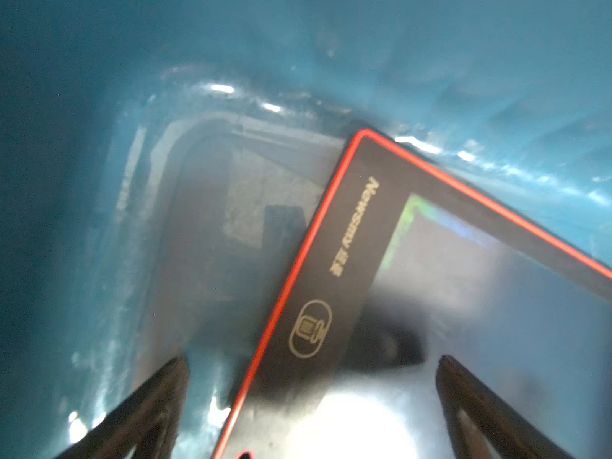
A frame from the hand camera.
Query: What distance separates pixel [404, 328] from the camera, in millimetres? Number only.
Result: 115
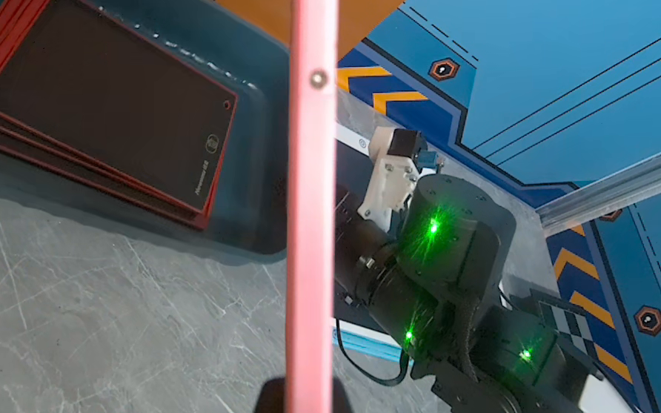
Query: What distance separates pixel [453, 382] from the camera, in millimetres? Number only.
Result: 363
